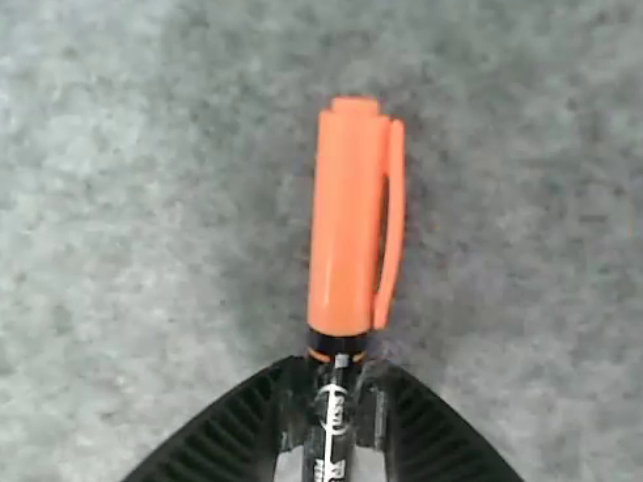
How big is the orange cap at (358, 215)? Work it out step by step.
Physical size ≈ 4.1 cm
Endpoints: (351, 334), (365, 99)
Size in pixels = √((365 - 351)² + (334 - 99)²) = 235 px
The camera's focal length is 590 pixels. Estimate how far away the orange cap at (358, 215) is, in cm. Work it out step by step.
Distance from the camera = focal length × physical size / size in pixels = 590 × 4.1 / 235 = 10.3 cm
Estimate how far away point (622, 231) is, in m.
0.111
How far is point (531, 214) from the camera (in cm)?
11.1
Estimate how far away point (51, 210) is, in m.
0.119
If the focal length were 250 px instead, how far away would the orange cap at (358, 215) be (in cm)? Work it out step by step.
Distance from the camera = focal length × physical size / size in pixels = 250 × 4.1 / 235 = 4.4 cm
